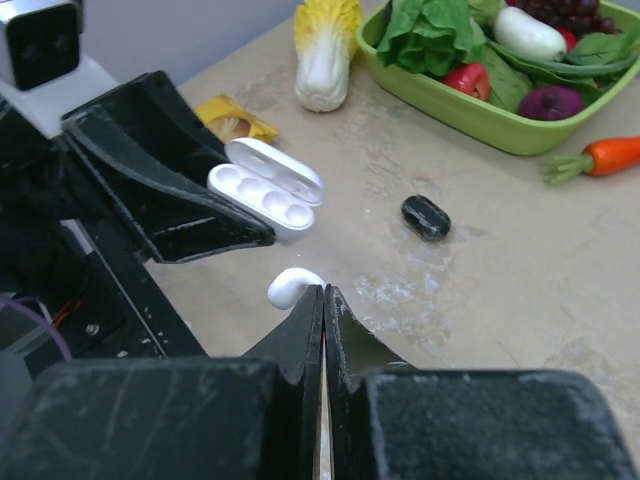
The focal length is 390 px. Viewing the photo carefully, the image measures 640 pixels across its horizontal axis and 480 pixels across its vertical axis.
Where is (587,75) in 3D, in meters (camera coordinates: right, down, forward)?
(0.330, -0.217, 0.493)

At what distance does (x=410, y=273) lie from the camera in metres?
0.459

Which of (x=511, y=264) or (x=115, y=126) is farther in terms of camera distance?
(x=511, y=264)

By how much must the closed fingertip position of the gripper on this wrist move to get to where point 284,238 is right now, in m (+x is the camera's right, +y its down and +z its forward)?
(-0.024, -0.022, 0.081)

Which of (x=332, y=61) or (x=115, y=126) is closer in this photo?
(x=115, y=126)

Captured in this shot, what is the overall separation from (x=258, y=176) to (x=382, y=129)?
39.0 cm

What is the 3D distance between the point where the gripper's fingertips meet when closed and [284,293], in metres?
0.015

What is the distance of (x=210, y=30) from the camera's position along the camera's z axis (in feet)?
2.334

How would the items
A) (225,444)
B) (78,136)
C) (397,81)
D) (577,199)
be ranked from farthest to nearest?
1. (397,81)
2. (577,199)
3. (78,136)
4. (225,444)

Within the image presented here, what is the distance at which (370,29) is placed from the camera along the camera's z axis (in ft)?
1.958

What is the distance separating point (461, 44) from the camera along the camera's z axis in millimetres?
458

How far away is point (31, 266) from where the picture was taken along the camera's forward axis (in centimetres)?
39.0

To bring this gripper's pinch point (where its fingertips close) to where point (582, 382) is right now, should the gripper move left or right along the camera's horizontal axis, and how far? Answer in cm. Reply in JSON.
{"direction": "right", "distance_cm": 2.3}

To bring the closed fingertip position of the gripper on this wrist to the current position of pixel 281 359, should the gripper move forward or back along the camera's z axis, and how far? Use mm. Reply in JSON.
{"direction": "back", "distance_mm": 71}

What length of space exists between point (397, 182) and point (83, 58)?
15.06 inches

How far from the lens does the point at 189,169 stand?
0.859 ft

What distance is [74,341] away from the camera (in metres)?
0.455

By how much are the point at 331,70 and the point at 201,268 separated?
1.107 feet

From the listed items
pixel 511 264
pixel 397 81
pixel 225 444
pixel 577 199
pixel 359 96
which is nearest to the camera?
pixel 225 444

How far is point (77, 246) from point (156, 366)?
595 millimetres

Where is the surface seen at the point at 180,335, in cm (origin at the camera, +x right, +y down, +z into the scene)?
(-17.2, 10.4, 45.8)

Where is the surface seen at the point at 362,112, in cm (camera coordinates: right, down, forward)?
(5.3, -20.6, 60.6)

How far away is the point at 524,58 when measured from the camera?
526mm

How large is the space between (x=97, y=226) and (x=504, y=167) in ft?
1.871

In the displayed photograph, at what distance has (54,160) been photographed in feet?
0.868

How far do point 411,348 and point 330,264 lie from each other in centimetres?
13.7

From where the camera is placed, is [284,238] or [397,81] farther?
[397,81]
